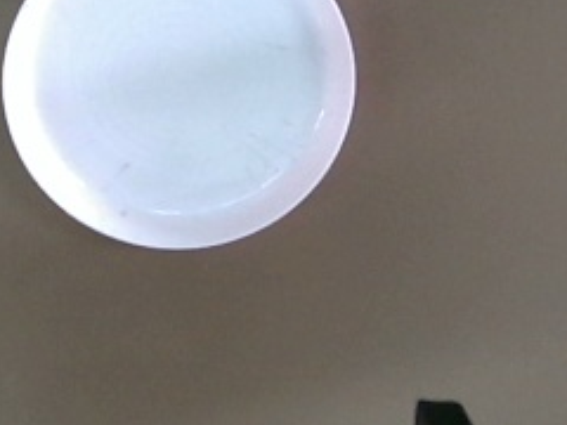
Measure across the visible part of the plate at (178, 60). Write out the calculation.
Actual size ≈ 18.5 cm
Edge pixels: (3, 81), (355, 81)
Size in the image = 355 − 3 = 352 px
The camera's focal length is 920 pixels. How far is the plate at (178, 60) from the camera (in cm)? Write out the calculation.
Distance from the camera = focal length × actual size / size in the image = 920 × 18.5 / 352 = 48.4 cm
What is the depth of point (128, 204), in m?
0.51
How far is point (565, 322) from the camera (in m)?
0.56
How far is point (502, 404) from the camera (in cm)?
57.5
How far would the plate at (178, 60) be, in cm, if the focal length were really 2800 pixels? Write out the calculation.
Distance from the camera = focal length × actual size / size in the image = 2800 × 18.5 / 352 = 147.2 cm
